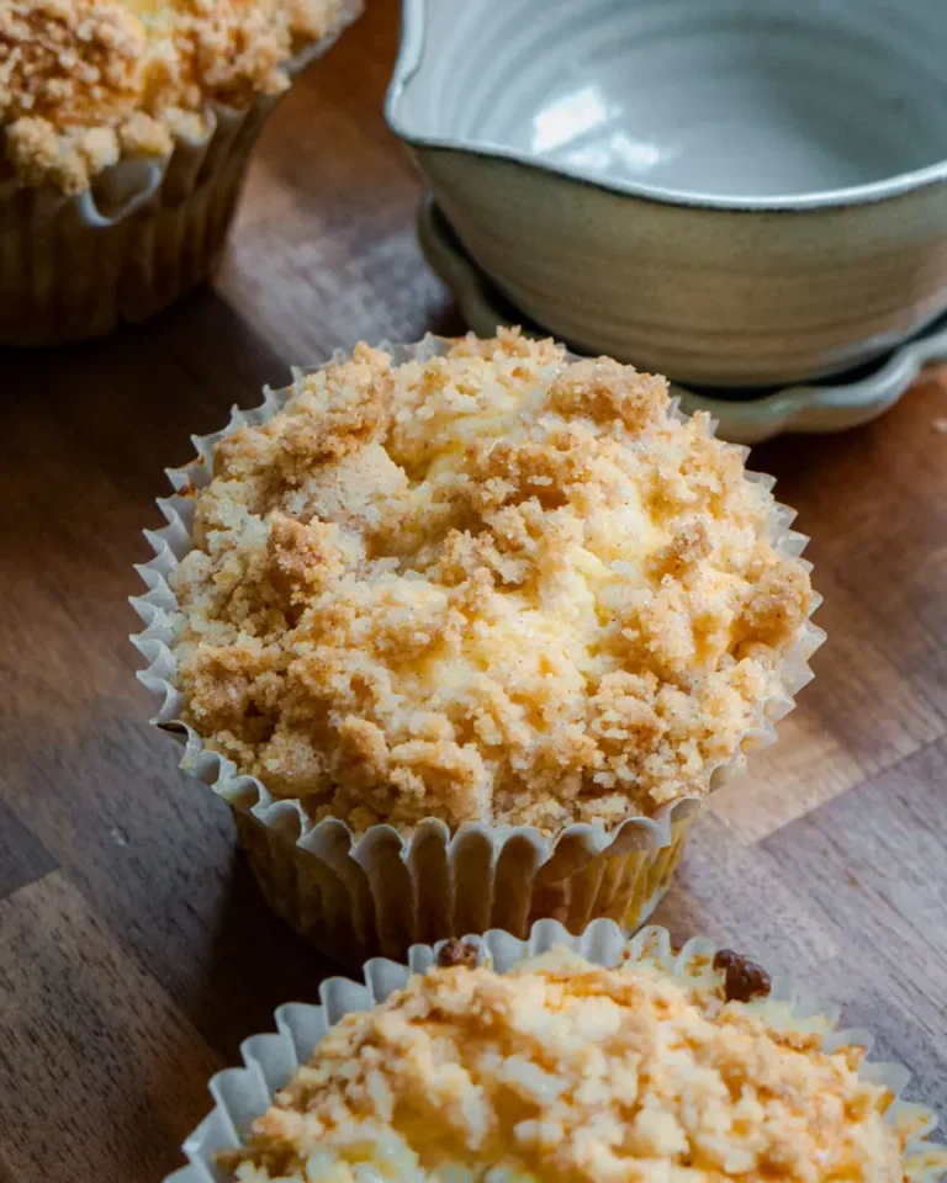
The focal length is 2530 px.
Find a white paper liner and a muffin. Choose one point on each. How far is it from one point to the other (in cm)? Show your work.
White paper liner: pixel (432, 858), depth ≈ 28.2 cm
Muffin: pixel (476, 634), depth ≈ 28.2 cm
Difference across the image ≈ 2.6 cm
Depth difference = 28.2 - 28.2 = 0.0 cm
Total distance = sqrt(difference across the image^2 + depth difference^2) = sqrt(2.6^2 + 0.0^2) = 2.6 cm
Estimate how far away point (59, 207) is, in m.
0.34
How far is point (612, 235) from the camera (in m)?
0.32
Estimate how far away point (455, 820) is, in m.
0.28
